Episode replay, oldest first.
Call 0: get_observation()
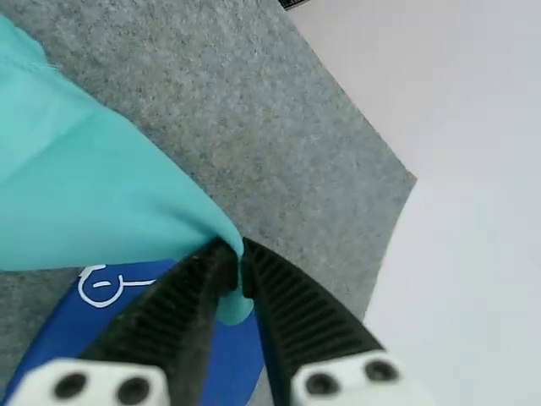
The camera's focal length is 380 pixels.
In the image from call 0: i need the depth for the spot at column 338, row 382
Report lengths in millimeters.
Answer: Around 76 mm.
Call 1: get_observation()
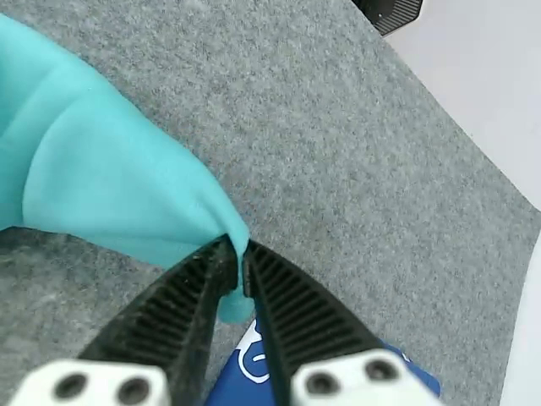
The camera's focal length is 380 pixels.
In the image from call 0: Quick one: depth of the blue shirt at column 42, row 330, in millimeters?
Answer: Looks like 243 mm.
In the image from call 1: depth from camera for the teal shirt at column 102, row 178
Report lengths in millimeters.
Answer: About 154 mm.
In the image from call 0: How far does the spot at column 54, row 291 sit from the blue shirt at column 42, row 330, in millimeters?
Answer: Estimated: 25 mm.
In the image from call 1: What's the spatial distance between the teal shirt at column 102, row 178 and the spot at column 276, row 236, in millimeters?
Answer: roughly 152 mm
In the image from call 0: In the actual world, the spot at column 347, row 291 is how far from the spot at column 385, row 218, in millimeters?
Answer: My estimate is 121 mm.
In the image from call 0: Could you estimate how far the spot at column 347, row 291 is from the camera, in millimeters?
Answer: Looks like 487 mm.
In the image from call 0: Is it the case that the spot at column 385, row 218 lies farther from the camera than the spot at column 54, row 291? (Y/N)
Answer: Y
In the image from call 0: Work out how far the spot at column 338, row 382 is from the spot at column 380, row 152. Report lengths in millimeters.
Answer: 477 mm or so.
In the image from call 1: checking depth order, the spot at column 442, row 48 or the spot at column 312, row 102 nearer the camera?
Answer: The spot at column 312, row 102 sits closer.
